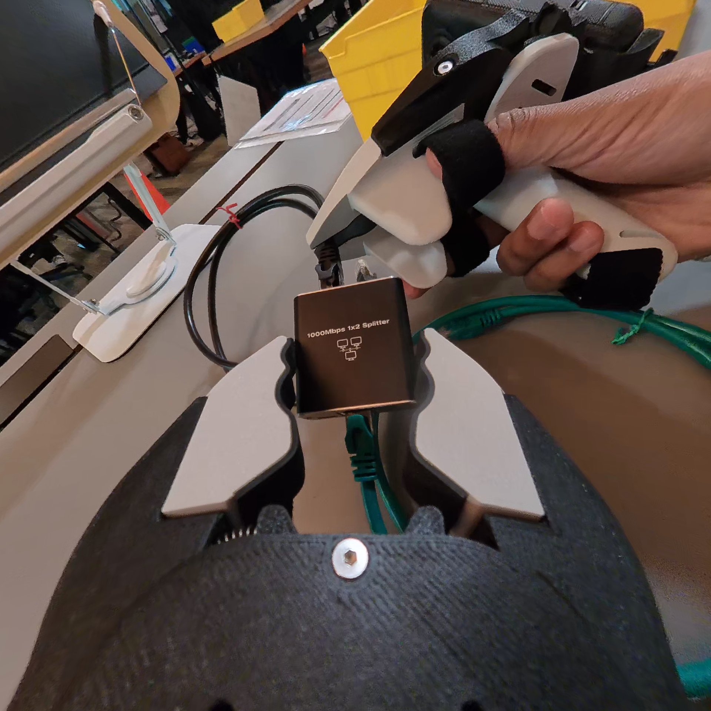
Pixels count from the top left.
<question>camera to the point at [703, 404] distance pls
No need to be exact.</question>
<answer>Approximately 13 centimeters.</answer>
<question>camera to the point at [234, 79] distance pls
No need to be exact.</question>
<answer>Approximately 210 centimeters.</answer>
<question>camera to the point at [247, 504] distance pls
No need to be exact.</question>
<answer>Approximately 6 centimeters.</answer>
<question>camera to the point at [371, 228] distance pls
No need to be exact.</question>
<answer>Approximately 17 centimeters.</answer>
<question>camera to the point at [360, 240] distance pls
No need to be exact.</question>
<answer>Approximately 17 centimeters.</answer>
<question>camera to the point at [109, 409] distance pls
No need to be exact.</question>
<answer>Approximately 29 centimeters.</answer>
